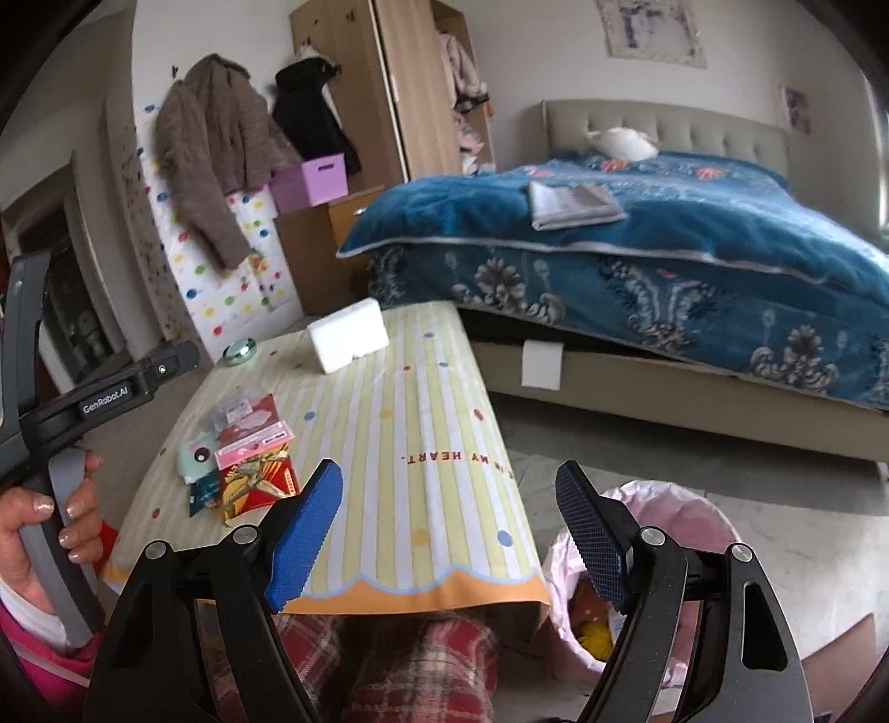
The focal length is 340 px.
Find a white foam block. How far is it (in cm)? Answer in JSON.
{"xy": [353, 332], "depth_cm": 43.3}
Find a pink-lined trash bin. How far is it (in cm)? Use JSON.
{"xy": [693, 520], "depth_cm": 34.2}
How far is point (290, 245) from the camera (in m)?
1.506
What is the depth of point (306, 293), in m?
1.662
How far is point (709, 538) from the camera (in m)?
0.315
